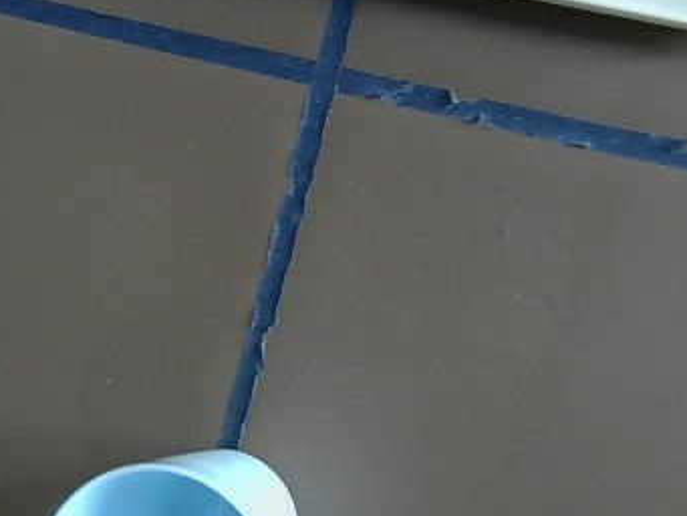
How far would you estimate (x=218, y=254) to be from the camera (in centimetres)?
36.2

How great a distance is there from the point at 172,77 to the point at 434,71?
0.103 m

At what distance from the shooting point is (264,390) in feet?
1.175

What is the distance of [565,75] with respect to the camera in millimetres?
343

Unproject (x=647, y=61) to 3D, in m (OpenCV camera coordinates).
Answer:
(0.109, -0.070, 0.339)

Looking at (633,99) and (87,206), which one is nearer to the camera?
(633,99)

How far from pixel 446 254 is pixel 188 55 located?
128 millimetres

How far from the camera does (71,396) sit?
370 mm

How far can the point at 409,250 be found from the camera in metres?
0.350

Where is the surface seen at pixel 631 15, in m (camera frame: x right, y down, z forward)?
(0.101, -0.085, 0.331)

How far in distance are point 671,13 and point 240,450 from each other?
0.735ft

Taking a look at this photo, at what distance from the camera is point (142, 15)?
14.54 inches

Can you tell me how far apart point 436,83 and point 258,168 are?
7.5 cm

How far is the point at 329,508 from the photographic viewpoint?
0.353 meters

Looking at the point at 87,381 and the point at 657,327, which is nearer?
the point at 657,327

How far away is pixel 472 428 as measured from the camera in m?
0.345

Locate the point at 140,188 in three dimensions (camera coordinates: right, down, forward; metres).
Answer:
(-0.081, -0.028, 0.368)

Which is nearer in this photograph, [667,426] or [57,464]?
[667,426]

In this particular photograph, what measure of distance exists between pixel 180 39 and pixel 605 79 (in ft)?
0.533

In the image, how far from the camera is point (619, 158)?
339mm

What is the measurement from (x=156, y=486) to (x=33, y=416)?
67 mm
